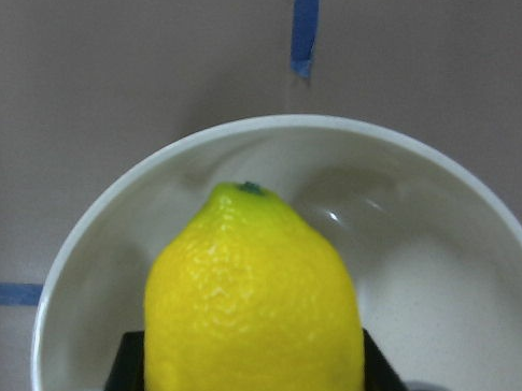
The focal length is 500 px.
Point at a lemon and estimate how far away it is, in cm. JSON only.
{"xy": [253, 331], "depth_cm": 13.5}
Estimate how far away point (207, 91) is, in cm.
20.3
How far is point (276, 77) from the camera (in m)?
0.201
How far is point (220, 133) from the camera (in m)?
0.137
